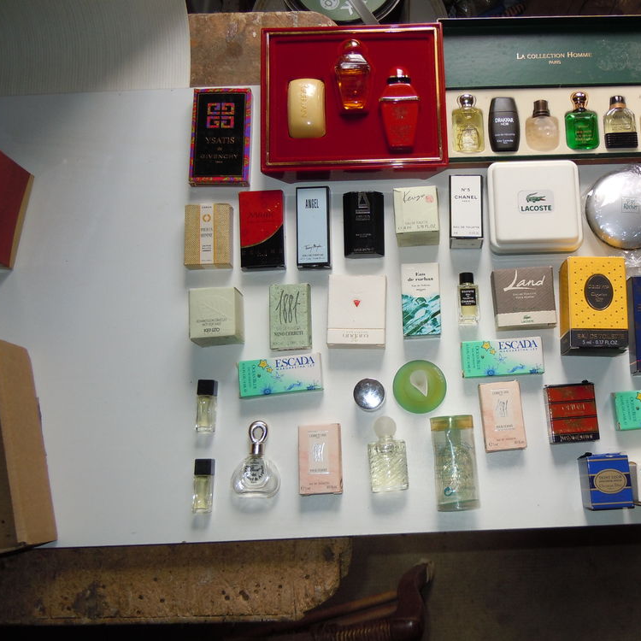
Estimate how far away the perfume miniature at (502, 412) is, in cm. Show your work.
Opposite edges: (498, 381), (506, 451)
Actual size: about 6.1 cm
Apparent size = sqrt((506 - 498)^2 + (451 - 381)^2) = 70 px
Focal length: about 740 px
Depth = focal length * actual size / apparent size = 740 * 6.1 / 70 = 64.5 cm
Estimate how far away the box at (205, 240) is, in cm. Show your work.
Opposite edges: (207, 203), (207, 268)
Actual size: about 5.9 cm
Apparent size = 268 - 203 = 65 px
Depth = focal length * actual size / apparent size = 740 * 5.9 / 65 = 67.2 cm
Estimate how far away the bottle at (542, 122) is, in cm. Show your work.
Opposite edges: (542, 99), (542, 152)
Actual size: about 5.2 cm
Apparent size = 152 - 99 = 53 px
Depth = focal length * actual size / apparent size = 740 * 5.2 / 53 = 72.6 cm
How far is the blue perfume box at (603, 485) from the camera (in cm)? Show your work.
Opposite edges: (606, 453), (606, 510)
Actual size: about 5.0 cm
Apparent size = 510 - 453 = 57 px
Depth = focal length * actual size / apparent size = 740 * 5.0 / 57 = 64.9 cm
